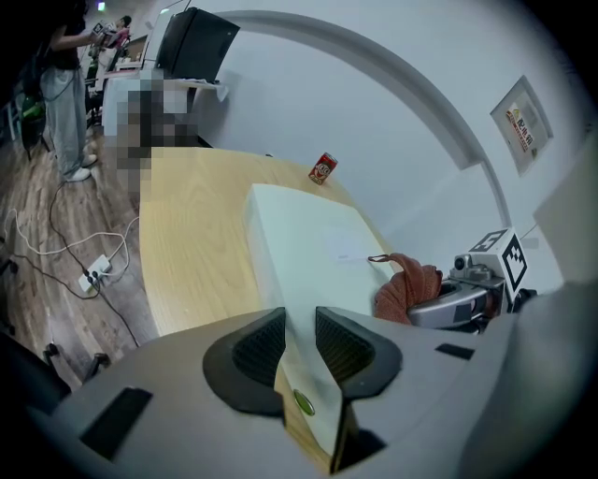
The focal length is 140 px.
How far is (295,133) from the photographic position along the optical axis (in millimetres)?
921

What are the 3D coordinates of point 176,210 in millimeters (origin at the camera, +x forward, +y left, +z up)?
(149, 162, 38)

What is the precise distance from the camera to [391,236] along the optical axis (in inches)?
39.34

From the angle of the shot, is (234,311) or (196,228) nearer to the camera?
(234,311)

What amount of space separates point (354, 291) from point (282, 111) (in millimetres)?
1271

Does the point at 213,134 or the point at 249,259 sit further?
the point at 213,134

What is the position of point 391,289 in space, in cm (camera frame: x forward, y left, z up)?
(14.1, -10.7, -5.8)

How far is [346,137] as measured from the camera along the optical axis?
2.654 feet

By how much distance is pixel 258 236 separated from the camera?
5.75 inches

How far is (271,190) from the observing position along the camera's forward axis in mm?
168

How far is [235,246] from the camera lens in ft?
0.562

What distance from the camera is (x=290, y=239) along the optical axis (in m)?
0.144

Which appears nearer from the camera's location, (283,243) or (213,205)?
(283,243)

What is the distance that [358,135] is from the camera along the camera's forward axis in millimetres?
772

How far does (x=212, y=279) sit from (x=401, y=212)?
1149 mm

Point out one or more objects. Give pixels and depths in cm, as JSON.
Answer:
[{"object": "cloth", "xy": [408, 287], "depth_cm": 12.6}]

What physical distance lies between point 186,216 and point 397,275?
0.274 m

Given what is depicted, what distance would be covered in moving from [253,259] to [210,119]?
1.844 m
